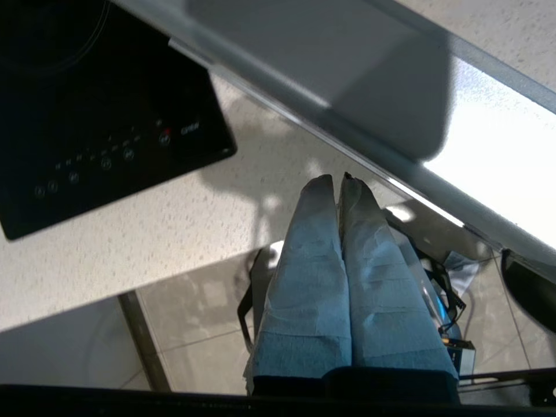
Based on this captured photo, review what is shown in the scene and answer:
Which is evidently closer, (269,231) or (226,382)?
(269,231)

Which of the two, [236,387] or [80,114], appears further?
[236,387]

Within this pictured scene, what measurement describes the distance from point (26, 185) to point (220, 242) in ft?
0.81

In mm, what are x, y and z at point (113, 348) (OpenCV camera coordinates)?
(-481, 412, 1110)

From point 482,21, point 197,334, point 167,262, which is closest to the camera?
point 482,21

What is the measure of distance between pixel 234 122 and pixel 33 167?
0.25 m

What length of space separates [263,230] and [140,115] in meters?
0.18

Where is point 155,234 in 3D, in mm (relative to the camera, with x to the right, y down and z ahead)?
(-136, 29, 421)

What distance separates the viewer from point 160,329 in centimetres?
124.9

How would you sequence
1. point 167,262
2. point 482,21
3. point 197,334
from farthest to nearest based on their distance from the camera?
point 197,334 > point 167,262 > point 482,21

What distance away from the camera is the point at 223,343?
1.22 meters

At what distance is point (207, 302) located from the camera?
3.955 ft

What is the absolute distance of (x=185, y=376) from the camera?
126.1 cm

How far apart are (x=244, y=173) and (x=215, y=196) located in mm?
41

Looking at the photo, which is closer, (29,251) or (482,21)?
(482,21)

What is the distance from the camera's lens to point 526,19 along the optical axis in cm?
31.2

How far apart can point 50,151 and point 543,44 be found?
514 millimetres

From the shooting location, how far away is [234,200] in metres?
0.39

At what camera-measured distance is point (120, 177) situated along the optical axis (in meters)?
0.42

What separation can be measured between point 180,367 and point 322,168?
1.12m

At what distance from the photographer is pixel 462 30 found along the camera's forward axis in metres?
0.32

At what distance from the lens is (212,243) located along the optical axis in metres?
0.41

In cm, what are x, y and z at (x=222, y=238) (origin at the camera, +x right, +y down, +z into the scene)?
(-6.0, 3.2, 40.2)
